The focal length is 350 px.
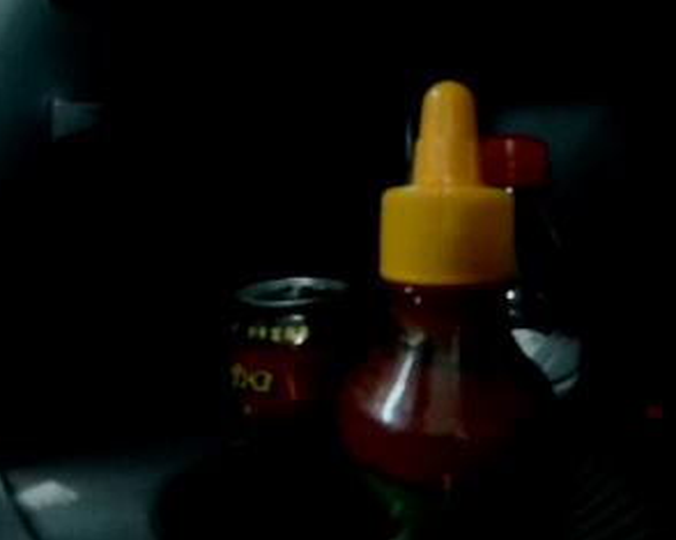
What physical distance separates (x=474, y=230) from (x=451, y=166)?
0.59 inches

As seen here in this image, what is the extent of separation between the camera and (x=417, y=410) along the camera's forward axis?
0.069 metres

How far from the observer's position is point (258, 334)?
14.6 centimetres

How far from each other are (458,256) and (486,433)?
3.7cm

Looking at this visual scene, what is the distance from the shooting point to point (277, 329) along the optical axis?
5.66 inches

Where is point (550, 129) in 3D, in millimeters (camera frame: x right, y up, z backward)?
(160, 110, -219)

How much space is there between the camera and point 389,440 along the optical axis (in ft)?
0.235

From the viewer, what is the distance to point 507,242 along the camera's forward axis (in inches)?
2.55

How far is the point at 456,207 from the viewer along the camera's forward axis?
6.3 cm

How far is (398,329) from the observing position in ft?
0.247

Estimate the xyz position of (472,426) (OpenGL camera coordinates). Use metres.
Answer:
(0.025, -0.032, -0.063)

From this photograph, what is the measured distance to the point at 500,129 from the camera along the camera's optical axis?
0.248m

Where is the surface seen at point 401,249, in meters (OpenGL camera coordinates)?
(0.013, 0.004, -0.070)

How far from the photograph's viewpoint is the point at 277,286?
6.78 inches
